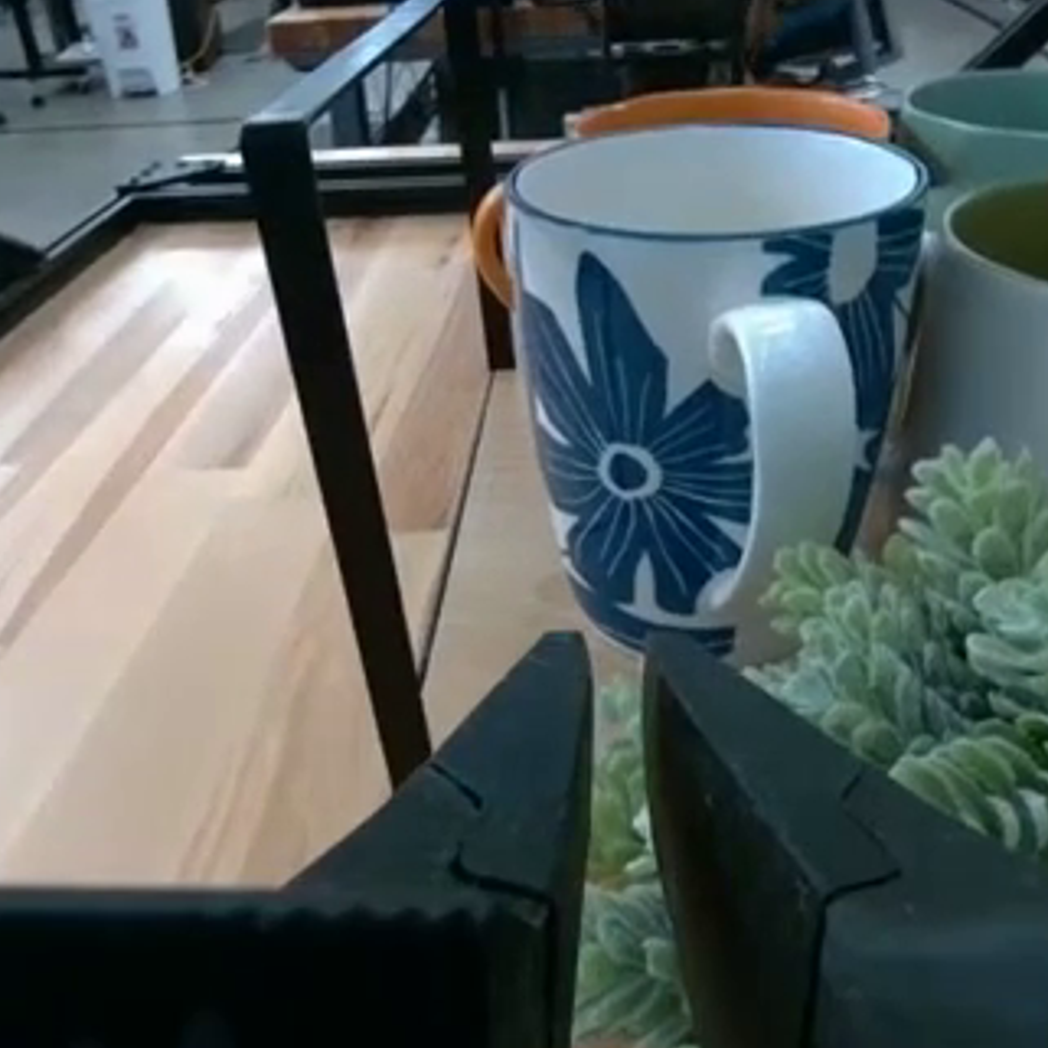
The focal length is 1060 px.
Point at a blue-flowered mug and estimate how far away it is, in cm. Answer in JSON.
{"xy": [706, 243], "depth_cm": 18.4}
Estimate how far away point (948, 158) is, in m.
0.282
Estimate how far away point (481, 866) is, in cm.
6.1
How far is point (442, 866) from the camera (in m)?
0.061
